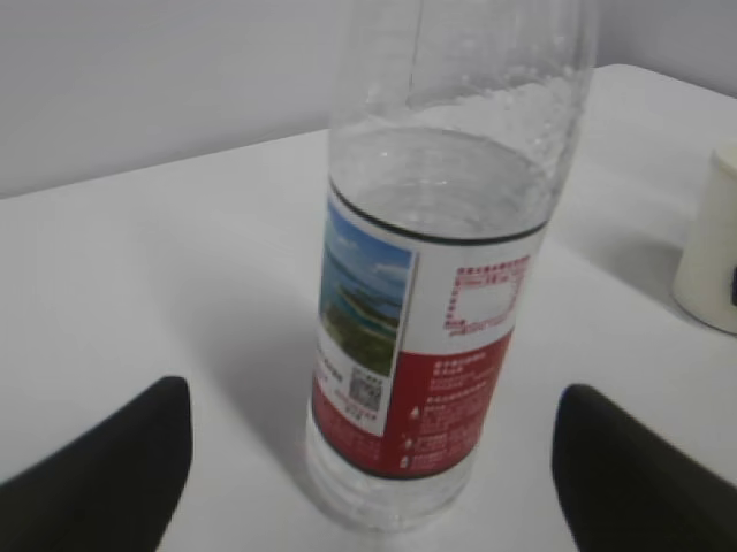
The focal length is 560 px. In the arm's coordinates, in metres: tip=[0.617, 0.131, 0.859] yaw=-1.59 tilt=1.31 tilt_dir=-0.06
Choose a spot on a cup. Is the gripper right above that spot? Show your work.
Cup: pixel (708, 246)
Spot straight below the gripper: below the image
Gap right in the image: about 0.220 m
Gap up in the image: about 0.217 m
Image right, in the arm's axes = (cos(yaw), sin(yaw)) = (cos(-1.59), sin(-1.59)) = (-0.019, -1.000)
Image up, in the arm's axes = (-sin(yaw), cos(yaw)) = (1.000, -0.019)
Move = gap right * image right + gap up * image up = 0.220 * (-0.019, -1.000) + 0.217 * (1.000, -0.019) = (0.213, -0.224) m
Goal = tip + move = (0.617, 0.131) + (0.213, -0.224) = (0.830, -0.093) m
Length of the move = sqrt(0.213^2 + (-0.224)^2) = 0.309 m
Lined up (within 0.02 m)? 0.309 >= 0.02, so no
